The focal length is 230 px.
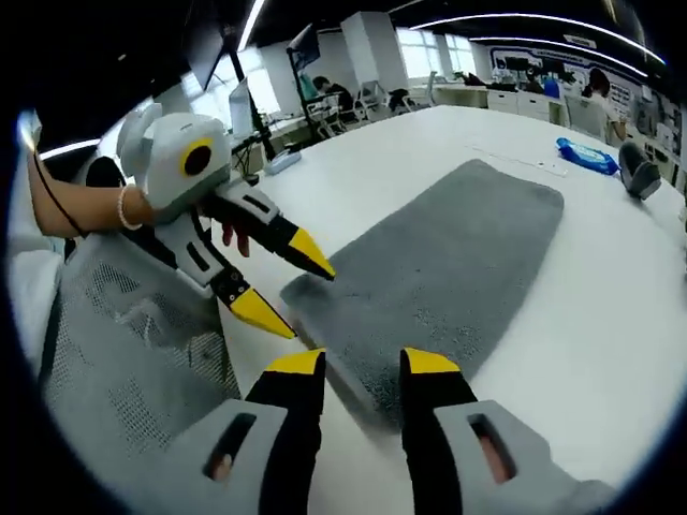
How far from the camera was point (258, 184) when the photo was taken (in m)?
0.585

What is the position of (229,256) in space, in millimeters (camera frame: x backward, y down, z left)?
(-331, 10, 206)

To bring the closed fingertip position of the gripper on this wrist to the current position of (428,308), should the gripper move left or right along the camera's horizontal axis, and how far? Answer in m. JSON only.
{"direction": "right", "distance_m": 0.050}

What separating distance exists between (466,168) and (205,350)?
460 mm

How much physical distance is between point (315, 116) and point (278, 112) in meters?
2.590

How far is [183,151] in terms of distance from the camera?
95 millimetres

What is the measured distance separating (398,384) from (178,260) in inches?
6.87

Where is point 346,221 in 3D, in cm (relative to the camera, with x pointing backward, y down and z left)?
(-31.6, -4.1, 1.3)

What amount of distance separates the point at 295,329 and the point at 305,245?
84mm

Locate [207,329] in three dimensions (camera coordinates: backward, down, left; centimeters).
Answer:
(-21.6, 9.4, 17.5)

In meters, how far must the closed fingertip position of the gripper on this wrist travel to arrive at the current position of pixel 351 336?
0.055

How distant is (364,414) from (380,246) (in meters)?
0.174

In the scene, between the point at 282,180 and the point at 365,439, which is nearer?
the point at 365,439

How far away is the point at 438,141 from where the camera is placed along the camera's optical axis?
0.505 meters

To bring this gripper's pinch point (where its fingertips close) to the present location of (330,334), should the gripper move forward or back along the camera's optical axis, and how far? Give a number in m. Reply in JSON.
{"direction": "forward", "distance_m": 0.057}

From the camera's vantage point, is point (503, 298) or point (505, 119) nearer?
point (503, 298)

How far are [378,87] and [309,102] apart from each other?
241.5 centimetres

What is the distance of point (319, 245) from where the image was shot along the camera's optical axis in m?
0.290

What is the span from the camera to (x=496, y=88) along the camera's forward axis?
1814 mm

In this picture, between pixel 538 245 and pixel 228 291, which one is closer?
pixel 228 291

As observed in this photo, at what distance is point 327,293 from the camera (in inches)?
8.70

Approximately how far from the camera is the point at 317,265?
7.21 inches

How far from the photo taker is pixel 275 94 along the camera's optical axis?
3.593 metres

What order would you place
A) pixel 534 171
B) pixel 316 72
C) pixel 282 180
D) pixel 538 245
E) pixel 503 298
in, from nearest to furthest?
pixel 503 298 < pixel 538 245 < pixel 534 171 < pixel 282 180 < pixel 316 72

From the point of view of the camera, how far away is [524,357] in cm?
12.3

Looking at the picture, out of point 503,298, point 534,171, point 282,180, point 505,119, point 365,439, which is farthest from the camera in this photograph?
point 505,119

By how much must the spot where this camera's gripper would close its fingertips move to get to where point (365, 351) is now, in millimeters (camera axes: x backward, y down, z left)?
(-38, 23, 3)
